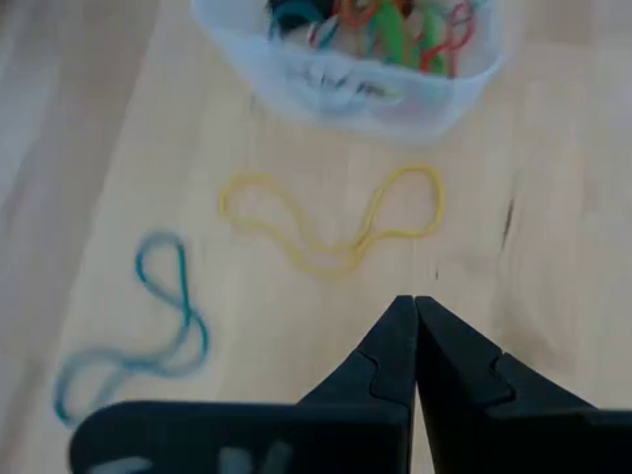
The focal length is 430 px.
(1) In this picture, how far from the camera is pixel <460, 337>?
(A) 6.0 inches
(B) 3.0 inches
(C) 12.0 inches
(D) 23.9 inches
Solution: (B) 3.0 inches
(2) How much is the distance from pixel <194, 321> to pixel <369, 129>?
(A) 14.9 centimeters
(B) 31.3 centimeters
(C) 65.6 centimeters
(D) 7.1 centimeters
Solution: (A) 14.9 centimeters
